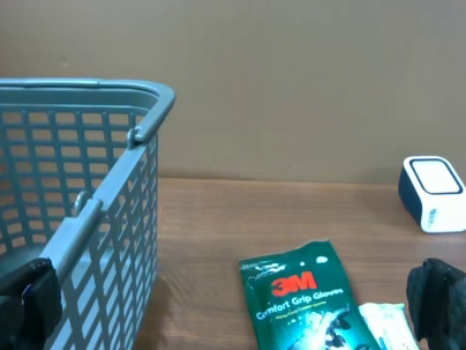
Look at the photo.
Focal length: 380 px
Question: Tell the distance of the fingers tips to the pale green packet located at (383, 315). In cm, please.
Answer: approx 42.9 centimeters

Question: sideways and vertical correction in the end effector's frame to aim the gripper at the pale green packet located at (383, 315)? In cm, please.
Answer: right 17.3 centimeters, then down 30.9 centimeters

